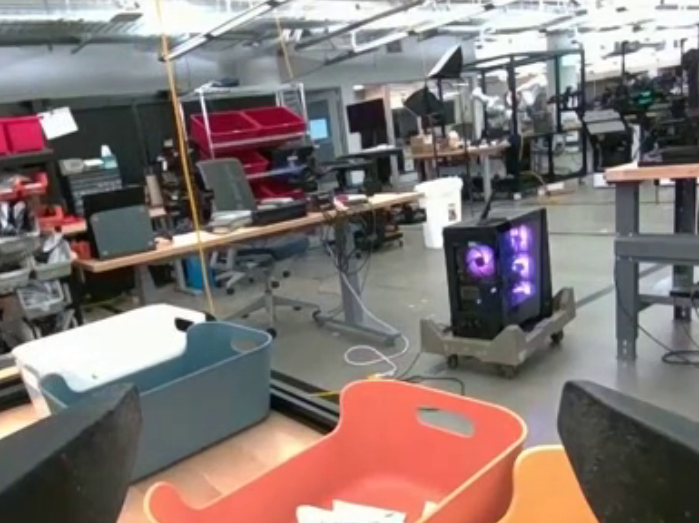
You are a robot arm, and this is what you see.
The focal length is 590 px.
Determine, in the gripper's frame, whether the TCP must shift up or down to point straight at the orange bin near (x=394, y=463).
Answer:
down
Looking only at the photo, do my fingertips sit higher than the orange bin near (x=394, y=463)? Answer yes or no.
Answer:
yes
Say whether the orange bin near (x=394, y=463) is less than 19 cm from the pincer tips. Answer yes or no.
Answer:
no
